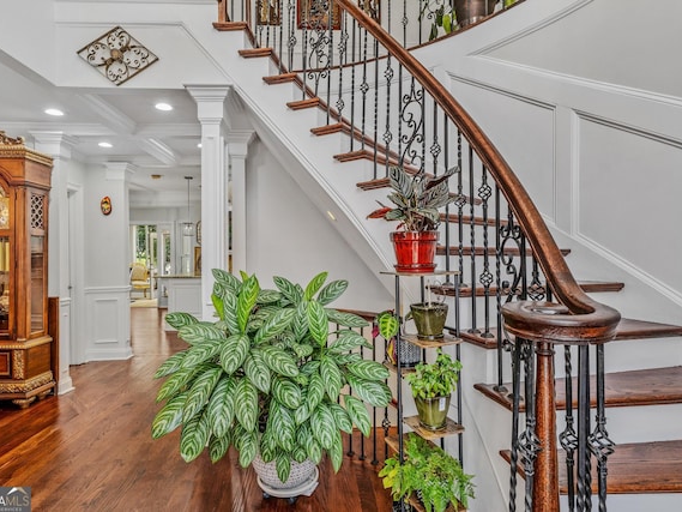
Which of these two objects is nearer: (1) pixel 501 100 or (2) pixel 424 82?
(2) pixel 424 82

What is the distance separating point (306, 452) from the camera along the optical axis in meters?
1.89

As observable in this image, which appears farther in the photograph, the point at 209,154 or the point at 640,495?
the point at 209,154

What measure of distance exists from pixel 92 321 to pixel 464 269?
4741 millimetres

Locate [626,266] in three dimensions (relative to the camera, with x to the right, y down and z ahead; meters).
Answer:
(1.52, 0.06, 2.20)

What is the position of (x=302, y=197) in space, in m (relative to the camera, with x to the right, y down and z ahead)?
(-0.39, -0.59, 4.14)

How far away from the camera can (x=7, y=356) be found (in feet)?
11.5

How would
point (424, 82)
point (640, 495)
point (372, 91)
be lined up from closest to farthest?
point (640, 495)
point (424, 82)
point (372, 91)

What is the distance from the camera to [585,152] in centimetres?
241

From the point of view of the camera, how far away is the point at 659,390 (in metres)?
1.54

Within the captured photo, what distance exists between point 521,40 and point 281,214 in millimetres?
2512

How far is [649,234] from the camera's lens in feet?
6.92

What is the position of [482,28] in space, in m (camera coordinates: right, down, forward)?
(1.03, -1.66, 3.01)

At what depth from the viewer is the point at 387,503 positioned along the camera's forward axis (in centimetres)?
214

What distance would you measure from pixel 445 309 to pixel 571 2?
7.06ft

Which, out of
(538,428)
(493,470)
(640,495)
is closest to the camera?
(538,428)

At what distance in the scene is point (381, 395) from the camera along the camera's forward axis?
1893 millimetres

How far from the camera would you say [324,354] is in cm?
196

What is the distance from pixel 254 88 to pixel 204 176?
2.24 feet

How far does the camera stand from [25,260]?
358 cm

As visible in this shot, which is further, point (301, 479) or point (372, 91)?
point (372, 91)

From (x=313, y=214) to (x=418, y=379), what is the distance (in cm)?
267

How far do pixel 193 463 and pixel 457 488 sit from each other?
1.67 meters
